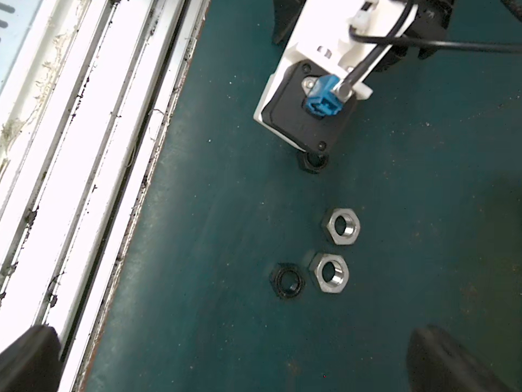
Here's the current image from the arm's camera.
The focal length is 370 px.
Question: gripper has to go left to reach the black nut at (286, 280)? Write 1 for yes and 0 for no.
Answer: 0

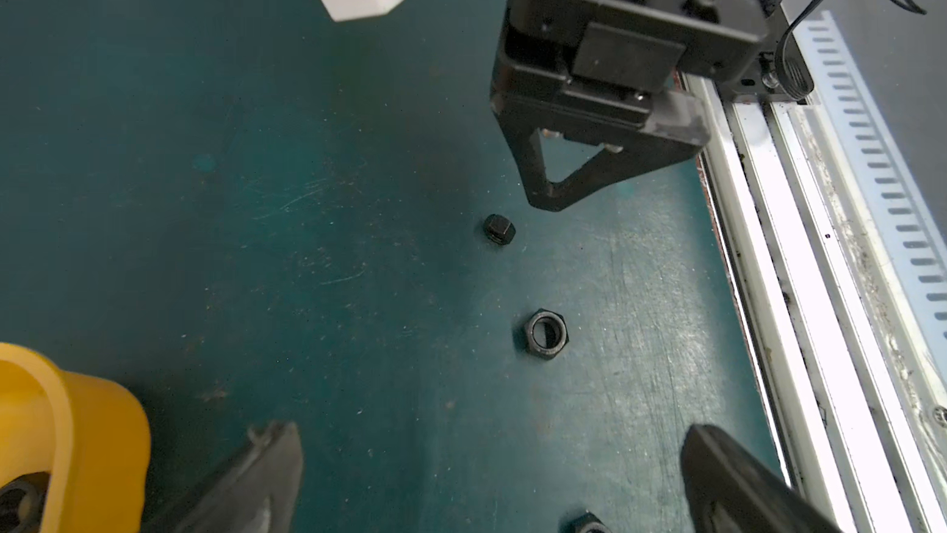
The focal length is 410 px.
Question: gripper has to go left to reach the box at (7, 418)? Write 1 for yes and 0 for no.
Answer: 1

